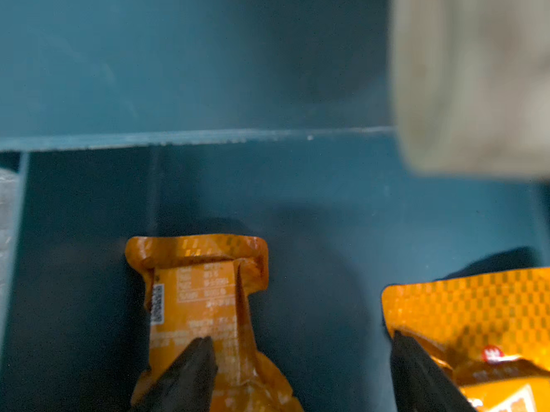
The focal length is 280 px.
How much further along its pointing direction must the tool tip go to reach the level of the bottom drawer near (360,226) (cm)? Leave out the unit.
4.6
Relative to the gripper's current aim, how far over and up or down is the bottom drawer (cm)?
right 2.9 and up 2.1
